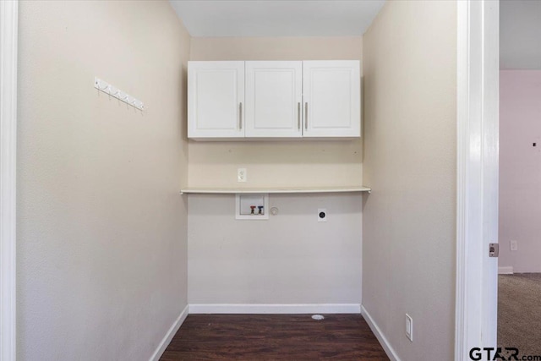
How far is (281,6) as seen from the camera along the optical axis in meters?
1.93

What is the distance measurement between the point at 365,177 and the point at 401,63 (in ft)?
3.25

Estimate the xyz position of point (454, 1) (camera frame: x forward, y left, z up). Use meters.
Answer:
(1.15, -0.83, 0.81)

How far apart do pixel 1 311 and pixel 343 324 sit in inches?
86.3

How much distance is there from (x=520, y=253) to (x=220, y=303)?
3689 millimetres

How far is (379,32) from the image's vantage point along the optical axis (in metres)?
2.01

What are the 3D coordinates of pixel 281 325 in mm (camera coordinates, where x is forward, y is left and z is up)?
(2154, -96, -1226)

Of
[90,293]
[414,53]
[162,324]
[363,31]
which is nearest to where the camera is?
[90,293]

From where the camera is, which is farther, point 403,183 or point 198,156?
point 198,156

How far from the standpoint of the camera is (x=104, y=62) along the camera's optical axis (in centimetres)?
118

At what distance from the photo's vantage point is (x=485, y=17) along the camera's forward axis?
1.05m

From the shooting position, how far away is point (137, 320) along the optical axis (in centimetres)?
149

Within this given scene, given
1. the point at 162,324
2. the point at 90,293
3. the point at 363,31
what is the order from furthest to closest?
the point at 363,31 → the point at 162,324 → the point at 90,293

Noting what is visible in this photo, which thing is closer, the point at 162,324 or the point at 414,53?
the point at 414,53

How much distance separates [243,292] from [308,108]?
5.74 feet

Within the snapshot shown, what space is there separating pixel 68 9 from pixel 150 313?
1.65 meters

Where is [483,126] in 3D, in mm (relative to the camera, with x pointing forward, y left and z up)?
(1059, -884, 224)

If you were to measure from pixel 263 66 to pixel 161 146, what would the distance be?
40.4 inches

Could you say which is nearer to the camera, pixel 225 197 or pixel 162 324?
pixel 162 324

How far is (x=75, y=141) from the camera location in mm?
1018

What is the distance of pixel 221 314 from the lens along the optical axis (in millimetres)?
2338

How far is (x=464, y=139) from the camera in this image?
1.08 metres

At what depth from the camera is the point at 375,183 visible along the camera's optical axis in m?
2.07
